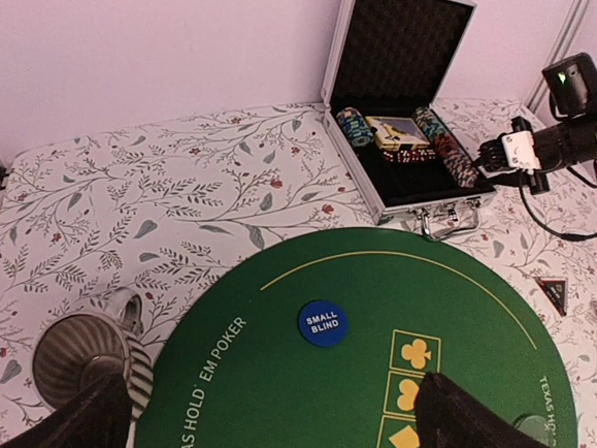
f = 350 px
If a tag for the gripper must sit beside it facing the blue disc near 322,321, should it go on the gripper's right or left side?
right
Interpolating halfway from the cup near 86,345 toward the blue disc near 322,321, is the new point to the right or left of where you started?
right
